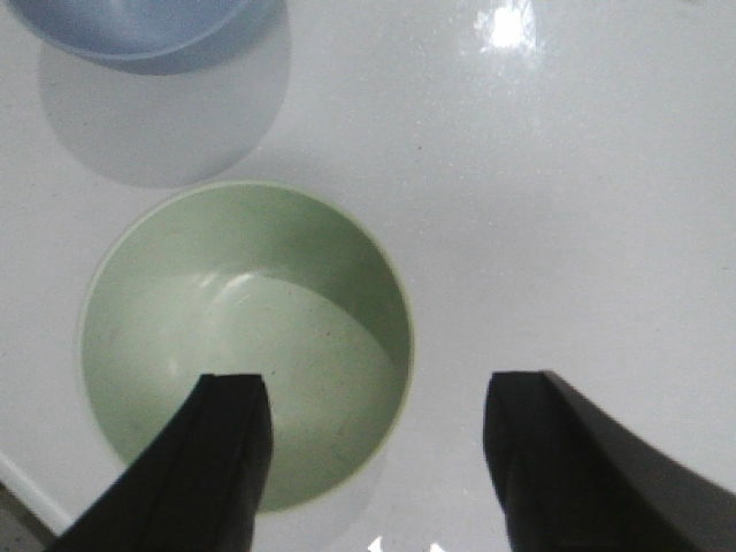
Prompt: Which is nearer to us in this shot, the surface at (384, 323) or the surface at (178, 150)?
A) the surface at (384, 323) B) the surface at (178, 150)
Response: A)

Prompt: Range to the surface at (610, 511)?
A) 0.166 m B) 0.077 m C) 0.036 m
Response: B)

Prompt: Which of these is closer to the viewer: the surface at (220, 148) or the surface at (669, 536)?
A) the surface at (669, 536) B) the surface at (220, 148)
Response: A)

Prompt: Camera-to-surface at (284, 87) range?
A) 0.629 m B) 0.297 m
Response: B)

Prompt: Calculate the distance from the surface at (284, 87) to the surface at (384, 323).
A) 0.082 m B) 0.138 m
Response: B)

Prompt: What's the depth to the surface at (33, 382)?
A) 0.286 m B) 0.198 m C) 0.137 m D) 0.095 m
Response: A)

